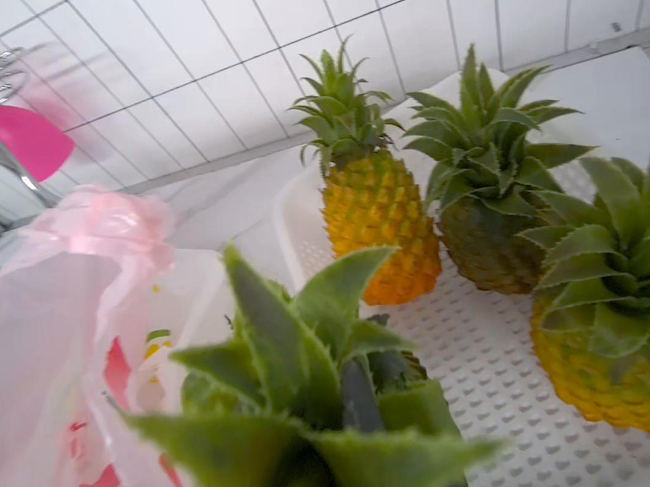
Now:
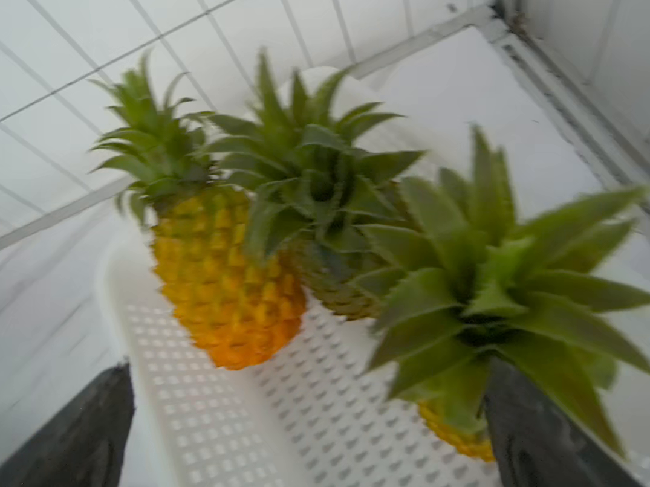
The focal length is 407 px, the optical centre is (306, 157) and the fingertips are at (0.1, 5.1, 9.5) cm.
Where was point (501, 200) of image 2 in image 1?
out of view
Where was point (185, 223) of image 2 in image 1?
[358, 177]
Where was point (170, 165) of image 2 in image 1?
[355, 128]
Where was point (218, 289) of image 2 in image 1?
[378, 234]
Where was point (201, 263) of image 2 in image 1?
[367, 211]
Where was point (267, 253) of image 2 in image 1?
[439, 206]
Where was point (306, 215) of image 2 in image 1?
[480, 180]
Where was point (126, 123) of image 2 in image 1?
[316, 92]
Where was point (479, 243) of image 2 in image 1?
out of view
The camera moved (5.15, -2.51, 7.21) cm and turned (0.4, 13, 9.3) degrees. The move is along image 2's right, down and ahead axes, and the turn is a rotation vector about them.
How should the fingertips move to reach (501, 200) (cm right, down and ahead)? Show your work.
Same point in image 1: out of view, so can't triangulate
Estimated depth ≈ 15.2 cm
Right of the camera = (x - centre x) * depth / focal length = (501 - 306) * 15.2 / 407 = 7.3 cm
Down from the camera = (y - centre y) * depth / focal length = (200 - 157) * 15.2 / 407 = 1.6 cm
Offset = (right, down, depth) - fingertips = (7.3, 1.6, 15.2) - (0.1, 5.1, 9.5) = (7.2, -3.5, 5.7) cm
Is that point where the fingertips would close? no
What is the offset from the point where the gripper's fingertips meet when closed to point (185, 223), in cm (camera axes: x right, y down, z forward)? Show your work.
Same point in image 1: (358, 177)
Lens distortion: small
Corrected for the turn = (358, 177) rotated by (-0.4, -13, -9.3) degrees = (268, 179)
Shift in x = 268 - 185 = 83 px
Pixels from centre = 268 - 306 = -38 px
Depth = (focal length * move right - pixels from centre * move ahead) / shift = (407 * 5.15 - (-38) * 7.21) / 83 = (2096.05 - (-273.98)) / 83 = 2370.03 / 83 = 28.6 cm
Right of the camera ≈ -8.5 cm
Down from the camera ≈ 4.3 cm
Offset = (right, down, depth) - fingertips = (-8.5, 4.3, 28.6) - (0.1, 5.1, 9.5) = (-8.6, -0.8, 19.1) cm
Is that point where the fingertips would close? no
